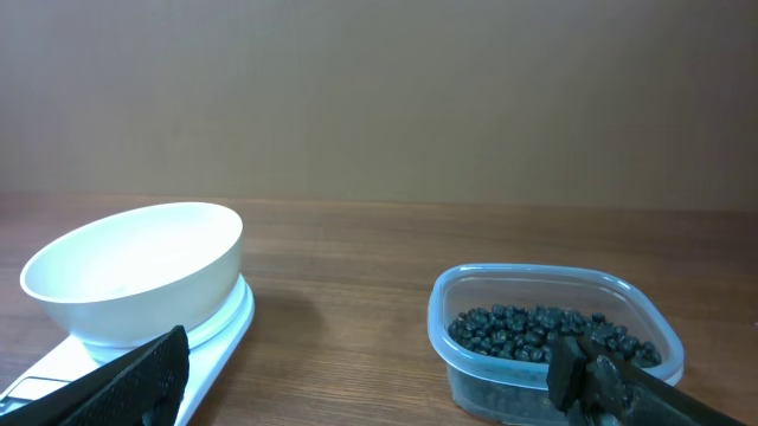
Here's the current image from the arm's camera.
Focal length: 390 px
Which way along the left-right axis of the frame is the hand from the scale at (x=75, y=359)?
Answer:
Right
If the robot picked up the white bowl at (x=135, y=276) and carried it over to the scale at (x=75, y=359), would it move up or down in the image?
Answer:
Down
Centring the white bowl at (x=135, y=276) horizontally in the frame: does it need to travel right or left?
Answer:
Right
